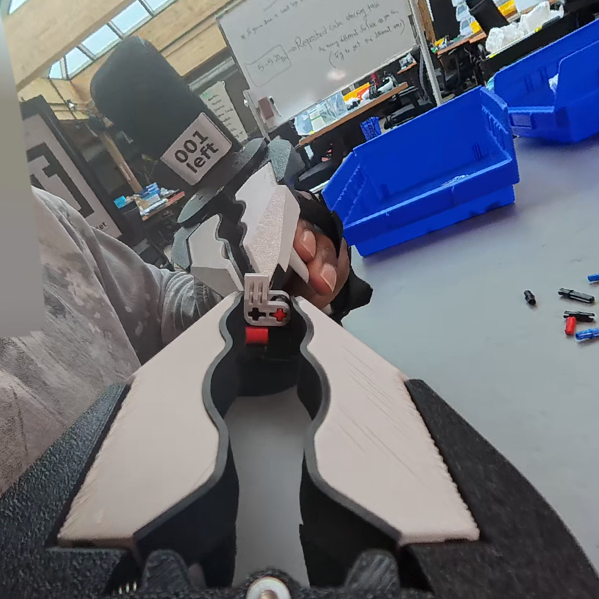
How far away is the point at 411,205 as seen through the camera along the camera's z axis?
50.2 centimetres

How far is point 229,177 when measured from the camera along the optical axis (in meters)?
0.245

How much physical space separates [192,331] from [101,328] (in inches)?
9.40

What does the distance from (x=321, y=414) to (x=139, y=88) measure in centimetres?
22.2

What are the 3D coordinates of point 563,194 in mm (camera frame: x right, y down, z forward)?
(273, -105, 458)

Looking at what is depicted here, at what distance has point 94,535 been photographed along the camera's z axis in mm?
58

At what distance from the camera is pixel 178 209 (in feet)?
15.562

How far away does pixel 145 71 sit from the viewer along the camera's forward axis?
0.750ft

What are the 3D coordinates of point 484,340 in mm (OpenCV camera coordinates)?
(132, 32, 302)

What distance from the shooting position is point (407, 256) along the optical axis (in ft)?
1.636

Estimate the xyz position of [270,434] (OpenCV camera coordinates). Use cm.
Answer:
(-2.3, 10.7, 31.2)

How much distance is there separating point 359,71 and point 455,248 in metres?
2.232

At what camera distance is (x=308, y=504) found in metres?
0.074

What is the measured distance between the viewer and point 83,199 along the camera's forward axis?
0.836 metres

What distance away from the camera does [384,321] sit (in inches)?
15.32
